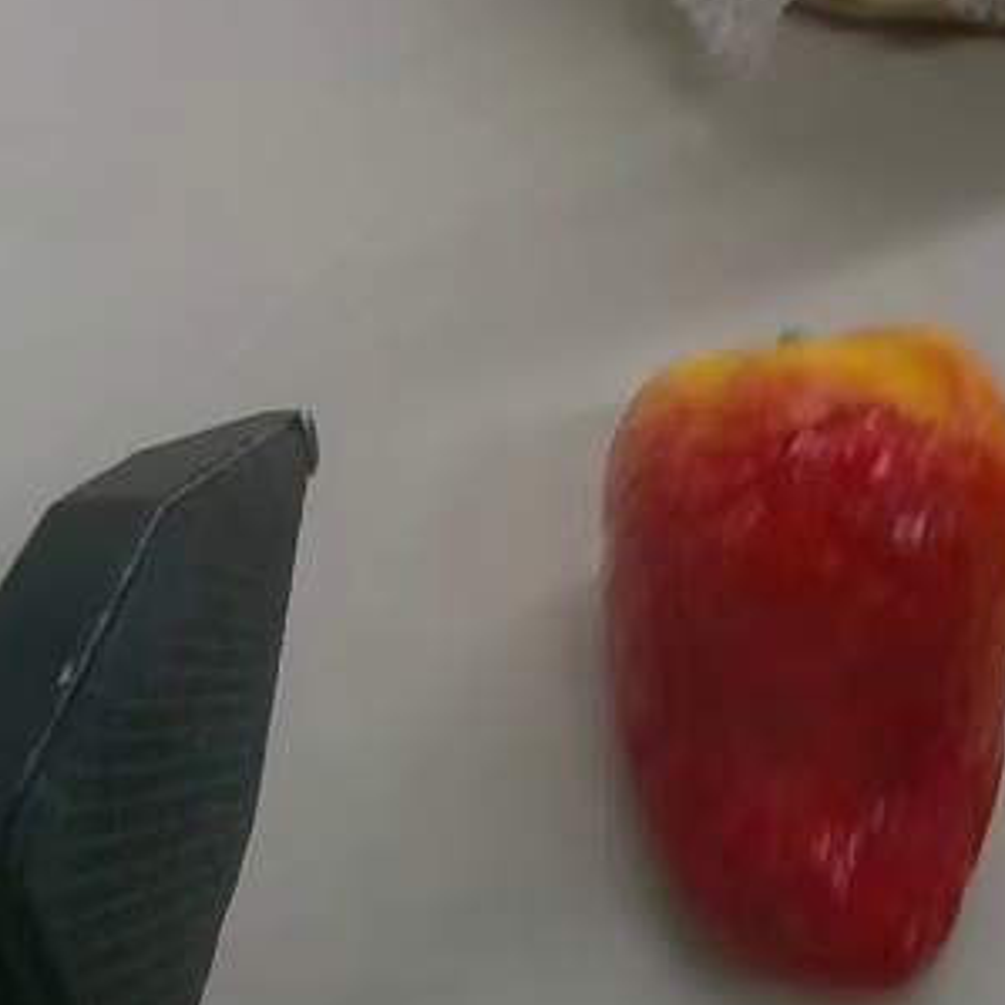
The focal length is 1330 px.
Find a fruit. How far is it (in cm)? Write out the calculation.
Location: (818, 636)
Endpoints: (818, 341), (818, 989)
Apparent size = 989 - 341 = 648 px
Actual size ≈ 6.4 cm
Depth = focal length × actual size / apparent size = 1330 × 6.4 / 648 = 13.1 cm
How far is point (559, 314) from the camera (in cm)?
19.4
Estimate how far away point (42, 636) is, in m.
0.065
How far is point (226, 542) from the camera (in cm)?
8.2
